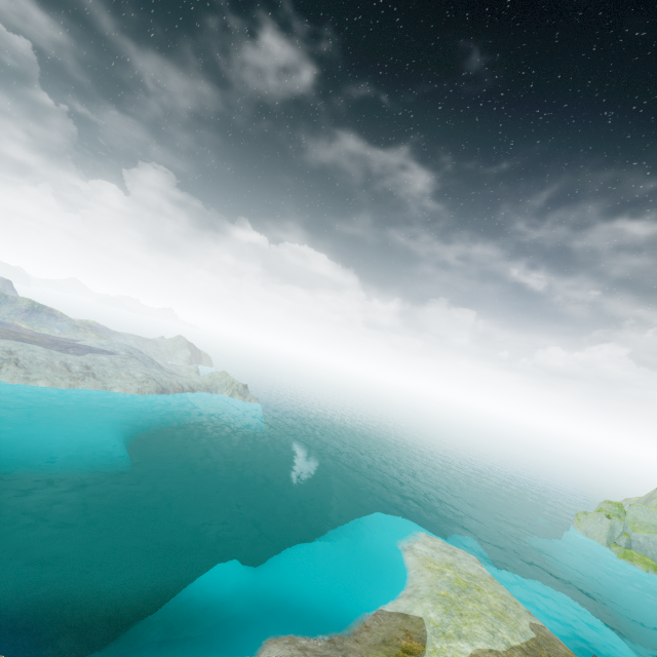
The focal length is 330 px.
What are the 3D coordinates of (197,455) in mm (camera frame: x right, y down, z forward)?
(-20271, 19635, 50875)

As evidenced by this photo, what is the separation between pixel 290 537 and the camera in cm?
3822

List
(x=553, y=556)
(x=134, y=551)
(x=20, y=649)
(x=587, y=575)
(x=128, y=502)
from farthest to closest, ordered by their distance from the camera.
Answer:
(x=553, y=556), (x=587, y=575), (x=128, y=502), (x=134, y=551), (x=20, y=649)

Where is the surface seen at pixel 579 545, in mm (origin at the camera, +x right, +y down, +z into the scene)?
(29607, 25611, 38750)

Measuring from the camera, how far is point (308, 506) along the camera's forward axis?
153ft

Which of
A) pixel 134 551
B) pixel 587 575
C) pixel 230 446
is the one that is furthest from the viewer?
pixel 230 446

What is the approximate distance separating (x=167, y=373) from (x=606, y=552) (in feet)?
211

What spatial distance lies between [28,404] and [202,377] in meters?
28.9

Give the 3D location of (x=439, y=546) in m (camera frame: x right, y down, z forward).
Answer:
(8.49, 16.63, 25.05)

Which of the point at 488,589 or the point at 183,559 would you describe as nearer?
the point at 488,589

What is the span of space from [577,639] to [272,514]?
3175 centimetres

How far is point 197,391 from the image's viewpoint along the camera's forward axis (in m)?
55.6

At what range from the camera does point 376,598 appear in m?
18.2

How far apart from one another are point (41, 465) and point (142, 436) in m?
14.6

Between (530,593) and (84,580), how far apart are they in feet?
110

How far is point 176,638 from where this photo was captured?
49.3ft

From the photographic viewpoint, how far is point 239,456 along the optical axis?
53.2 meters

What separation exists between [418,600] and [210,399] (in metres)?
47.6

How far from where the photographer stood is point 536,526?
52.3m

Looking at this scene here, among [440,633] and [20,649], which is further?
[20,649]

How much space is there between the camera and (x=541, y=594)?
2409 centimetres

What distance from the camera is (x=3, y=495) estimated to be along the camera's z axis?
84.3 ft

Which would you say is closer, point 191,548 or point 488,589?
point 488,589
